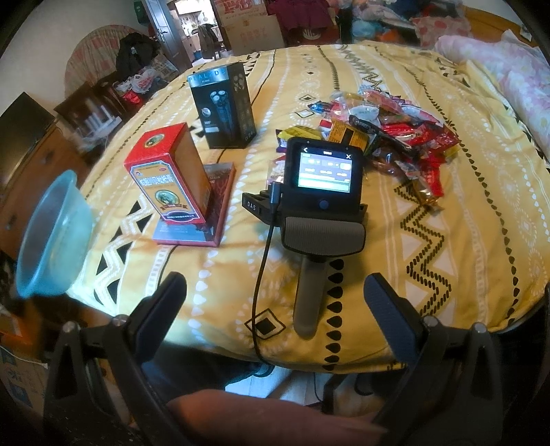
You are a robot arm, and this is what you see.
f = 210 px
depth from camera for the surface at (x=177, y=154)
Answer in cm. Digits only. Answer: 23.6
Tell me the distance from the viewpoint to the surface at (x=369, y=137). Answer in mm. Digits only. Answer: 323
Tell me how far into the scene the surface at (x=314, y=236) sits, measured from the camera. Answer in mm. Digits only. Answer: 191
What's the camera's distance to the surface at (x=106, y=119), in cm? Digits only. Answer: 114.9
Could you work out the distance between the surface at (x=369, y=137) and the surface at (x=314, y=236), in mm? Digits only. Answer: 245
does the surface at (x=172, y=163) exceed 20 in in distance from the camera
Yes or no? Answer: No
